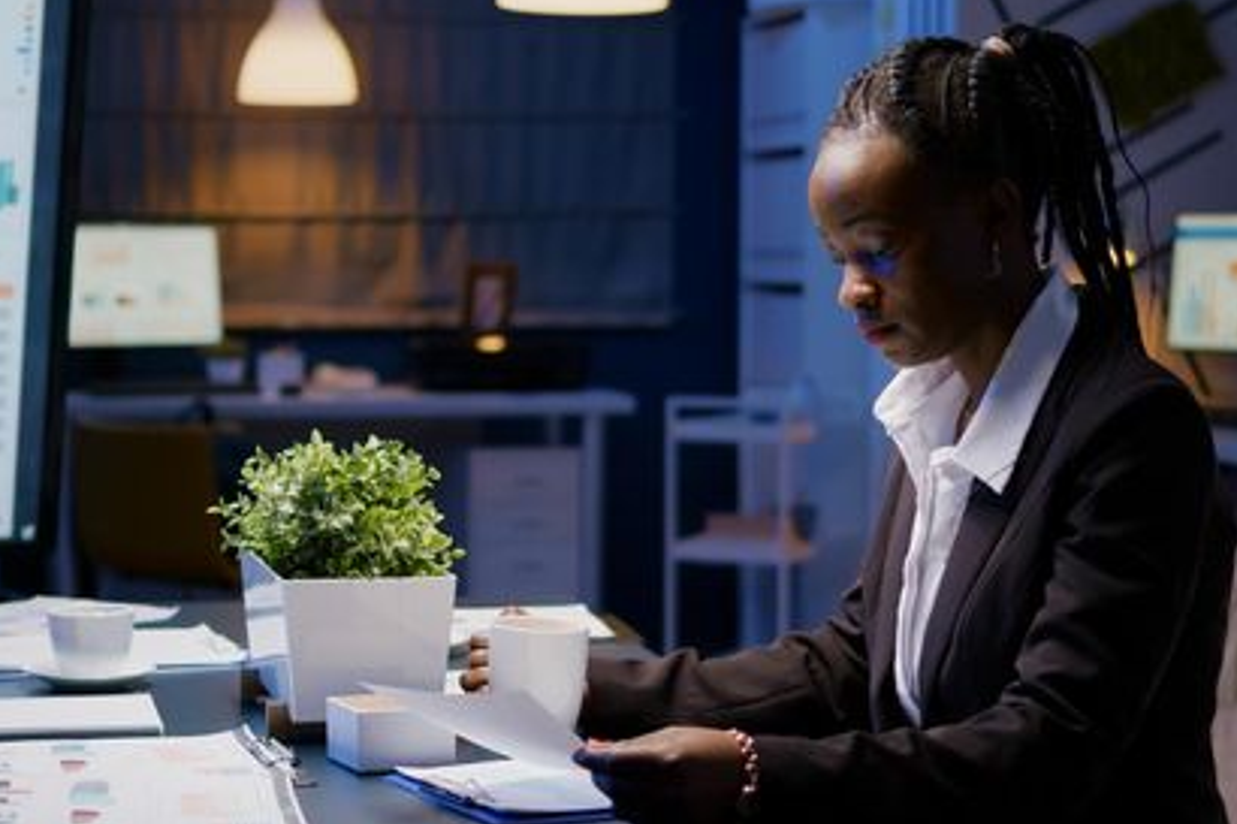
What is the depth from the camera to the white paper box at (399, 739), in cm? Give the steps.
Edges: (325, 736), (456, 737)
Actual size parallel to the image plane ≈ 9.7 cm
Size in pixels = √((456 − 325)² + (737 − 736)²) = 131 px
Focal length ≈ 2710 px
Depth = focal length × actual size / size in pixels = 2710 × 9.7 / 131 = 200.7 cm
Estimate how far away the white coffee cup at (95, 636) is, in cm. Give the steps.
Edges: (47, 637), (133, 637)
Actual size parallel to the image plane ≈ 7.6 cm
Size in pixels = 133 − 47 = 86 px
Depth = focal length × actual size / size in pixels = 2710 × 7.6 / 86 = 239.5 cm
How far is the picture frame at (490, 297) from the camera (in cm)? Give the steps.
Edges: (490, 261), (490, 334)
Actual size parallel to the image plane ≈ 19.9 cm
Size in pixels = 334 − 261 = 73 px
Depth = focal length × actual size / size in pixels = 2710 × 19.9 / 73 = 738.8 cm
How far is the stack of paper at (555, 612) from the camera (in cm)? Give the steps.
Edges: (450, 629), (606, 623)
Actual size parallel to the image plane ≈ 15.7 cm
Size in pixels = √((606 − 450)² + (629 − 623)²) = 156 px
Depth = focal length × actual size / size in pixels = 2710 × 15.7 / 156 = 272.7 cm
